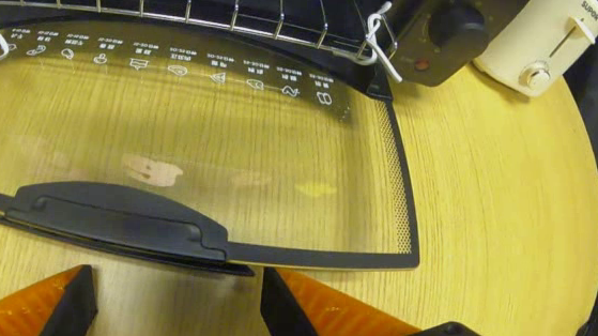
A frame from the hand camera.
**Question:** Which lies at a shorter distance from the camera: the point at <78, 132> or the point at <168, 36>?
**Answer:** The point at <78, 132>.

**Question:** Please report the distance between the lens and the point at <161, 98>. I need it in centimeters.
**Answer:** Approx. 16.8 cm.

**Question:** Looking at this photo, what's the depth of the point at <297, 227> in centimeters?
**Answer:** Approx. 16.4 cm.

